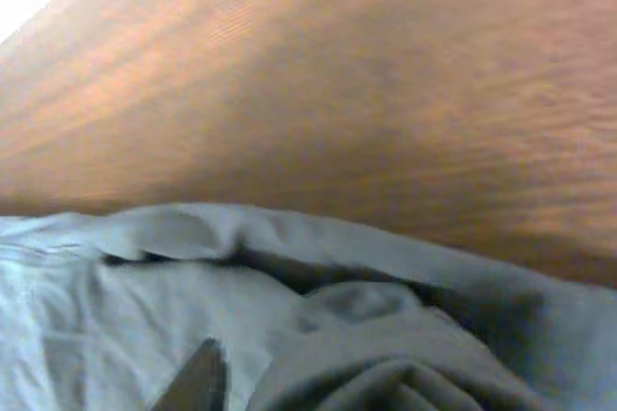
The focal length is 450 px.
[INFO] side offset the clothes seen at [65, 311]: 0.109 m left
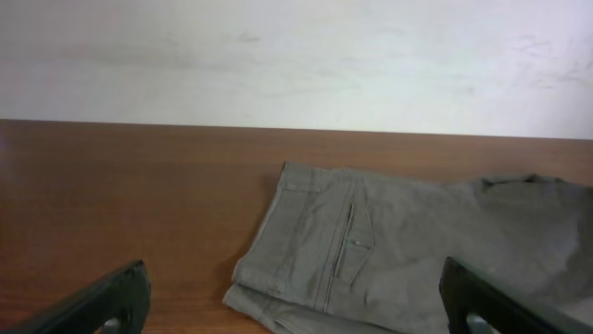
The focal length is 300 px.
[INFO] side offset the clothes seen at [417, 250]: 0.139 m right
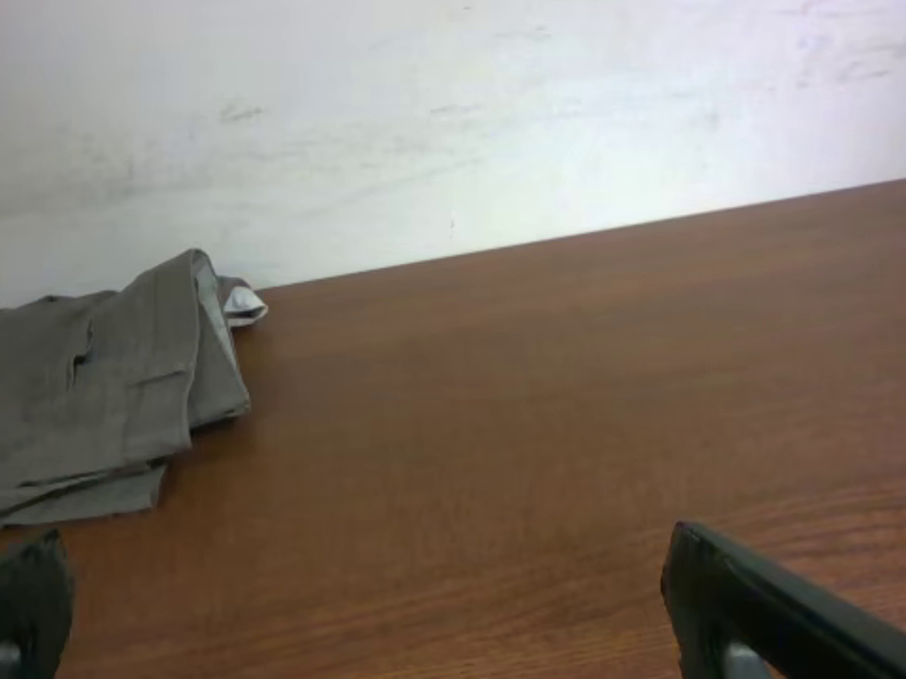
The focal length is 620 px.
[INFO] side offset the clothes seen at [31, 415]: 0.231 m left
